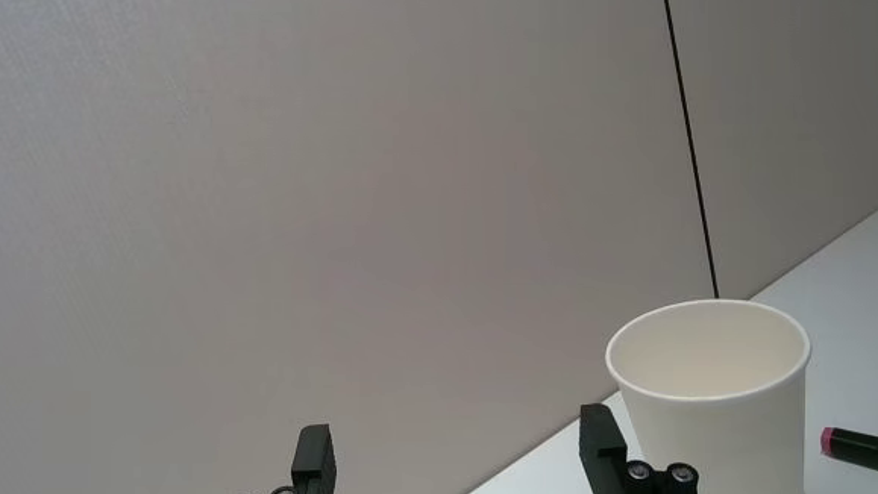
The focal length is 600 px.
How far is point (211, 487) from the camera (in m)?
0.311
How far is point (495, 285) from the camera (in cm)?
38.4
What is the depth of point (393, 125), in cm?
33.7
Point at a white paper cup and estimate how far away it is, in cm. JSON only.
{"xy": [708, 373], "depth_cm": 31.8}
